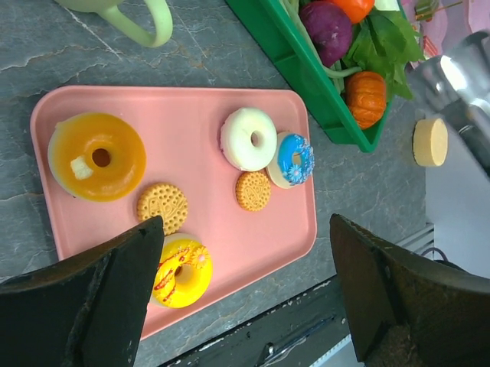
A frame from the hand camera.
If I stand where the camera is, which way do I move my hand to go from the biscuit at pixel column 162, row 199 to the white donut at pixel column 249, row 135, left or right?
right
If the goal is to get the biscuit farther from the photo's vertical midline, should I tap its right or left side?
right
